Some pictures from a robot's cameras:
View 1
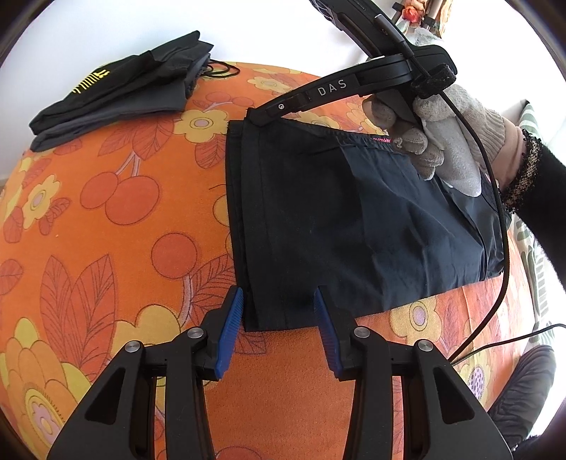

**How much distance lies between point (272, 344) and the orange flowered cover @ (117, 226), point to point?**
The distance of point (272, 344) from the orange flowered cover @ (117, 226) is about 13.0 cm.

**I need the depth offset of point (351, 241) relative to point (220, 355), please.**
The distance from the camera to point (351, 241) exceeds that to point (220, 355) by 8.6 cm.

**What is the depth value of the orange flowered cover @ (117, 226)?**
The orange flowered cover @ (117, 226) sits 12.2 cm from the camera.

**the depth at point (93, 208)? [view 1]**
The distance between the camera and point (93, 208) comes out to 12.3 cm.

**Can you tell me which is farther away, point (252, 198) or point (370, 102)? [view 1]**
Between point (252, 198) and point (370, 102), the object deeper in the scene is point (252, 198).

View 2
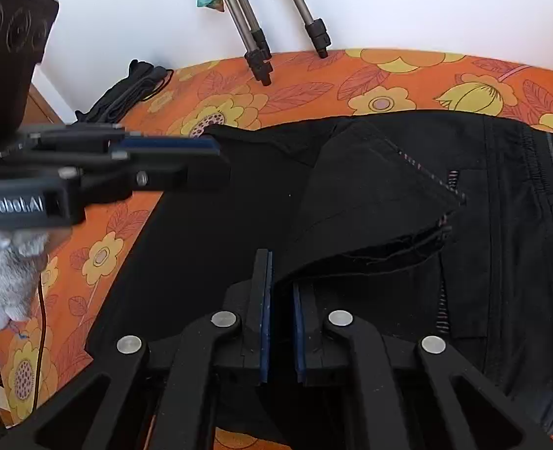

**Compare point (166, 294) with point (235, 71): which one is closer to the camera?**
Measured from the camera, the closer of point (166, 294) and point (235, 71) is point (166, 294).

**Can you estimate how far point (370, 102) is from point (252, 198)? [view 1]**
The direct distance between point (252, 198) and point (370, 102) works out to 10.8 cm.

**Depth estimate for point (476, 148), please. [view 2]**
The camera is separated from point (476, 148) by 17.4 cm.

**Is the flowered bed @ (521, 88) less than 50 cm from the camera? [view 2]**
Yes

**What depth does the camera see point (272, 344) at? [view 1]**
Relative to the camera, point (272, 344) sits at a depth of 11.2 cm.

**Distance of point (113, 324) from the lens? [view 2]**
The camera sees point (113, 324) at a depth of 21.2 cm.

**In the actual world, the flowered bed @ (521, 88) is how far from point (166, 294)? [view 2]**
The distance separating the flowered bed @ (521, 88) and point (166, 294) is roughly 37.4 cm.

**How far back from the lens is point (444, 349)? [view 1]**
Point (444, 349) is at a depth of 13.0 cm.

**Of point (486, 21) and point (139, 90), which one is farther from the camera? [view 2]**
Of point (139, 90) and point (486, 21), the more remote from the camera is point (139, 90).

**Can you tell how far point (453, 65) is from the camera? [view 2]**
Looking through the camera, point (453, 65) is about 26.0 cm away.

